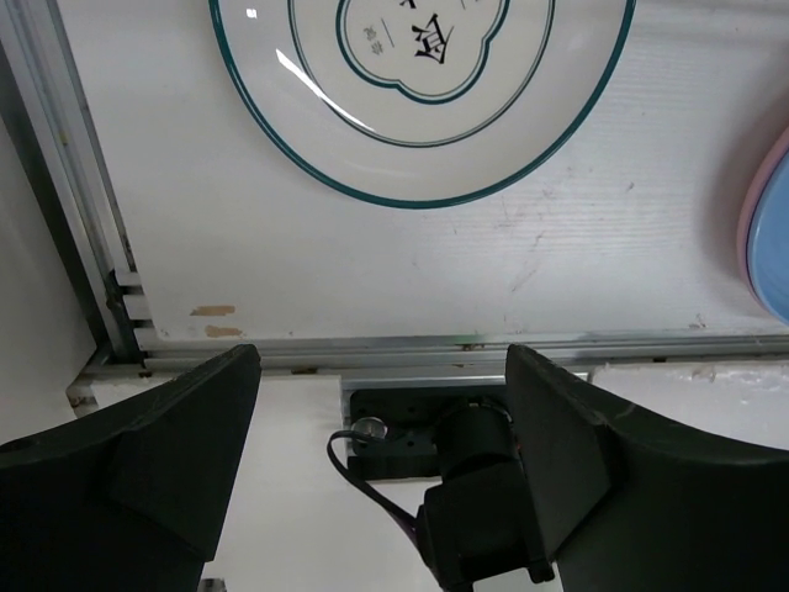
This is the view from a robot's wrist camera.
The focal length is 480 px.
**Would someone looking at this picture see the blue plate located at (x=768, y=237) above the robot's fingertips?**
Yes.

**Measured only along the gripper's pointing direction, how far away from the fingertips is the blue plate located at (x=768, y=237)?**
15.0 cm.

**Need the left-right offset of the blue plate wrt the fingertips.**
Right: 25.2 cm.

